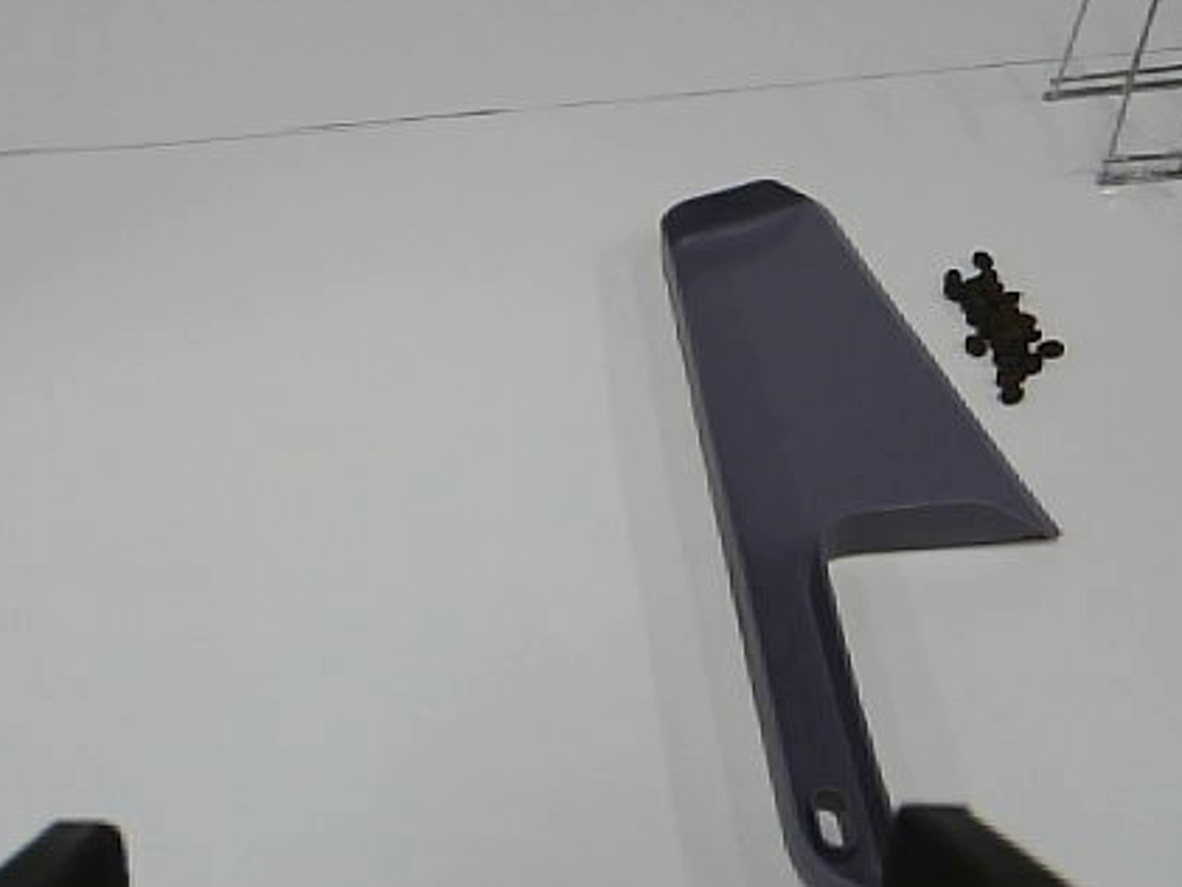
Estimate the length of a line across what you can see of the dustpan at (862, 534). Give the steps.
Physical size ~ 11.2 cm
Edge pixels: (725, 564), (1035, 498)
Size in the image = sqrt((1035 - 725)**2 + (564 - 498)**2) = 317 px
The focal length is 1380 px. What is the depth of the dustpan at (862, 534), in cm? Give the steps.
Distance = focal length * physical size / size in the image = 1380 * 11.2 / 317 = 48.8 cm
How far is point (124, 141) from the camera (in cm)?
64.5
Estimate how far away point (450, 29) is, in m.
0.701
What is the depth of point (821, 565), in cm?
46.5
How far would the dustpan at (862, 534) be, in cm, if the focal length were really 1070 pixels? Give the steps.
Distance = focal length * physical size / size in the image = 1070 * 11.2 / 317 = 37.8 cm
